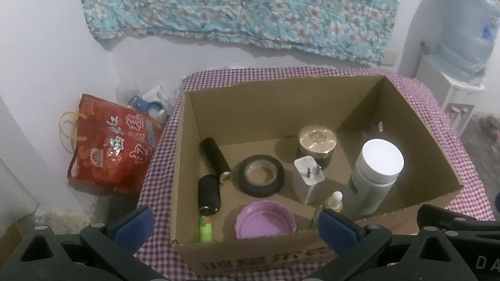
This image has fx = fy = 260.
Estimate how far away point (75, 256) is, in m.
0.078
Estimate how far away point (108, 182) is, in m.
0.708
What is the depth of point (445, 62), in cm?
76.3
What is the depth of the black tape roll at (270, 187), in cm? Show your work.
Physical size ≈ 6.4 cm
Edge pixels: (237, 176), (284, 176)
Size in the image = 284 - 237 = 47 px
Depth = focal length · physical size / size in the image = 260 · 6.4 / 47 = 35.4 cm
